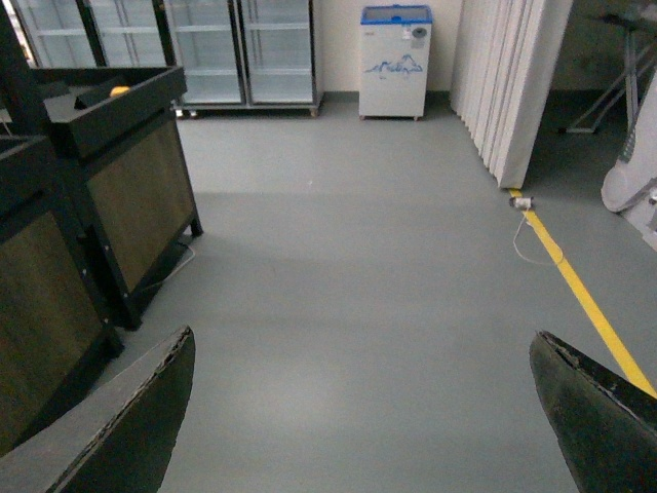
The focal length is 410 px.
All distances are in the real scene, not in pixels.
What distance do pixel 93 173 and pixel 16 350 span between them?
514mm

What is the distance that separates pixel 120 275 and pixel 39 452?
1.357m

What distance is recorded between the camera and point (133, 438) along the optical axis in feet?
0.241

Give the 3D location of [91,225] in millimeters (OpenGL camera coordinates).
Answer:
(-673, 74, -1153)

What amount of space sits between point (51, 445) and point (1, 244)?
41.80 inches

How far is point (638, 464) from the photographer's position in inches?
2.75

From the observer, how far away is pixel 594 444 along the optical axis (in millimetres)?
79

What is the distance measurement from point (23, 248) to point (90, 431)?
3.604ft

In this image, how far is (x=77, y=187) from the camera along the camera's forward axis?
43.21 inches

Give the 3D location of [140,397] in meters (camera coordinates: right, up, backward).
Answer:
(-0.035, -0.027, -0.075)

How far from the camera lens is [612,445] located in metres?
0.075

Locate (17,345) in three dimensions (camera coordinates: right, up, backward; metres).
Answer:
(-0.701, -0.212, -0.912)

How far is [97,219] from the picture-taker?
3.844ft

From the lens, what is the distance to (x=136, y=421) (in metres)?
0.074

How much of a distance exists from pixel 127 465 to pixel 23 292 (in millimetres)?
1090

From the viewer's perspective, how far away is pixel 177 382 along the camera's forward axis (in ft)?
0.290

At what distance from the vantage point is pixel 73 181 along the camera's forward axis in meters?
1.086
